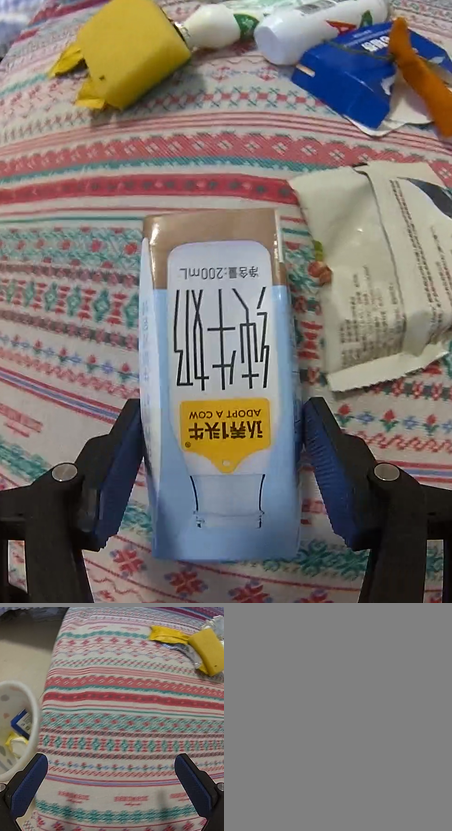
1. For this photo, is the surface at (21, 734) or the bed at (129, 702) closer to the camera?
The bed at (129, 702).
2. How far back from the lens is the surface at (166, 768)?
179 millimetres.
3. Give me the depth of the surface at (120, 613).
300 millimetres.
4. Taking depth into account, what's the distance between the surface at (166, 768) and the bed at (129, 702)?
102 millimetres.
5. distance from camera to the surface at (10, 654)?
648 millimetres.
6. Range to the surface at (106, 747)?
187 millimetres.
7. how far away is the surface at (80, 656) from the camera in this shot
251 millimetres.
